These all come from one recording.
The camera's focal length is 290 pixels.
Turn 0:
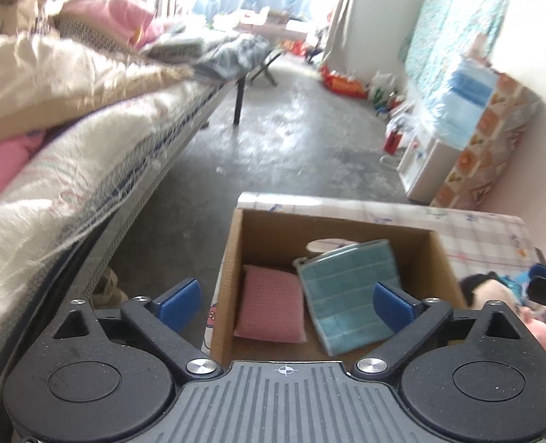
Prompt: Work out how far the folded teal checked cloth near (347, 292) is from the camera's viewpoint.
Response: About 38.1 cm.

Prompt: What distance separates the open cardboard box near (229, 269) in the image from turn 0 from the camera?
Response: About 28.3 cm.

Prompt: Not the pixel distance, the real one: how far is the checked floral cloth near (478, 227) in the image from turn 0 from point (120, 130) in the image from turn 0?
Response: About 75.5 cm.

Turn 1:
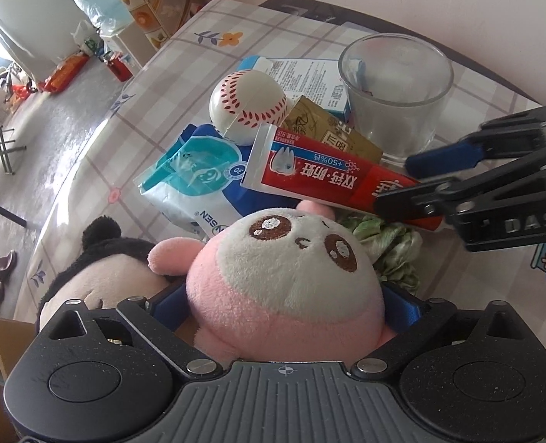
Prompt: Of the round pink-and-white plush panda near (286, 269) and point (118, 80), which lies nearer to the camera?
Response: The round pink-and-white plush panda near (286, 269).

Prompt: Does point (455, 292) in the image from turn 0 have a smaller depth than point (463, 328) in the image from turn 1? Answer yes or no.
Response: No.

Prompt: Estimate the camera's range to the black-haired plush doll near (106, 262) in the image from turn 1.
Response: About 14.5 cm.

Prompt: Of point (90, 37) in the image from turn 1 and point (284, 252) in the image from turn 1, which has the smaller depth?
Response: Point (284, 252) in the image from turn 1.

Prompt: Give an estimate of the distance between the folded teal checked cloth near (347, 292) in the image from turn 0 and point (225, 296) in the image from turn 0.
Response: About 19.1 cm.

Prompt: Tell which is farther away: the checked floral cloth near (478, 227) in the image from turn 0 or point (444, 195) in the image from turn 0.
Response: Point (444, 195) in the image from turn 0.

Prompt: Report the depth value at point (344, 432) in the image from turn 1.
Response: About 4.0 cm.

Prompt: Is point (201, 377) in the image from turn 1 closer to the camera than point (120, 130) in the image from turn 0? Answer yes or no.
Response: Yes.

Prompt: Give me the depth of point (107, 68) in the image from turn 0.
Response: About 44.7 cm.

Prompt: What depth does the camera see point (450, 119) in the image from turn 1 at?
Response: About 20.0 cm.

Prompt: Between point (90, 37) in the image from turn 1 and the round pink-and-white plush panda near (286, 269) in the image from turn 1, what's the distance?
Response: About 233.5 cm.

